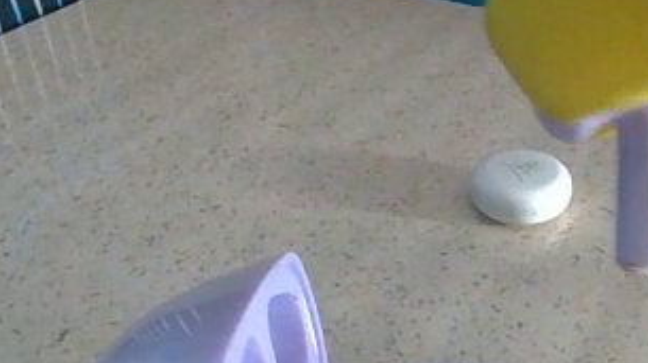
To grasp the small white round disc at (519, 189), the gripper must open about 48 mm.
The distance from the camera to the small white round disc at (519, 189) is 394 mm.
